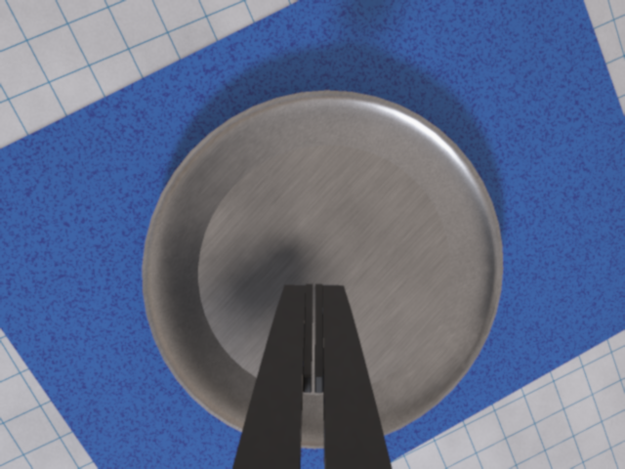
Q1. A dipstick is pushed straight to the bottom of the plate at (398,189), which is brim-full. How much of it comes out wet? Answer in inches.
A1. roughly 0.4 inches

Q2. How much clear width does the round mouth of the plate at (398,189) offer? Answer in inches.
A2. roughly 6.2 inches

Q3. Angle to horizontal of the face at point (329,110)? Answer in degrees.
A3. roughly 23°

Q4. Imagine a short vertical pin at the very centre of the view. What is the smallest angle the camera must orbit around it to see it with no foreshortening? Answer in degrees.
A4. roughly 80°

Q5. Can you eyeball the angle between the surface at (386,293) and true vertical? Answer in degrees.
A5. roughly 90°

